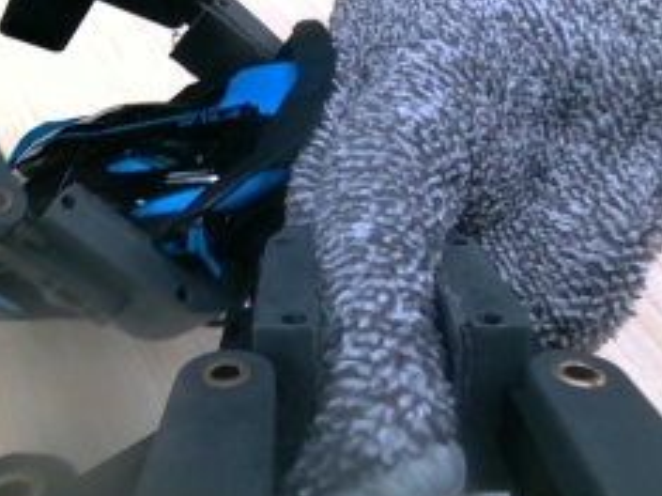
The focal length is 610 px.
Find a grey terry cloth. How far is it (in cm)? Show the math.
Position in the image: (550, 80)
Endpoints: (318, 129), (630, 311)
Size in the image = √((630 − 318)² + (311 − 129)²) = 361 px
Physical size ≈ 6.2 cm
Distance = focal length × physical size ÷ size in the image = 610 × 6.2 ÷ 361 = 10.5 cm
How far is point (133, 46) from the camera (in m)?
0.32
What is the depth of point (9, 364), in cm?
21.3
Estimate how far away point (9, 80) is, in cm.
30.8
